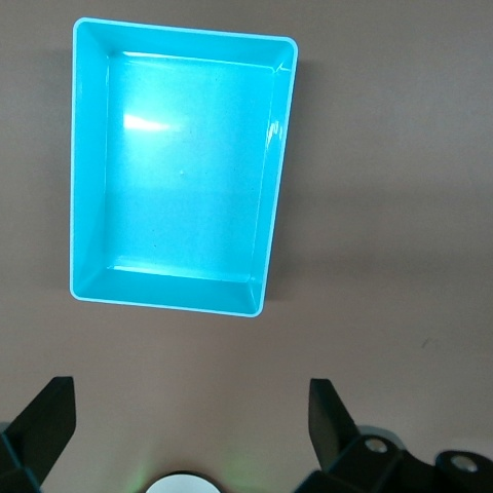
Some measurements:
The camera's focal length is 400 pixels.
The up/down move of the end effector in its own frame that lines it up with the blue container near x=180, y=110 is 218 mm up.
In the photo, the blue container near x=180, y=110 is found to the left of the gripper.
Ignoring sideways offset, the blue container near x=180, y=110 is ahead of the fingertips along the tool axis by 390 mm.
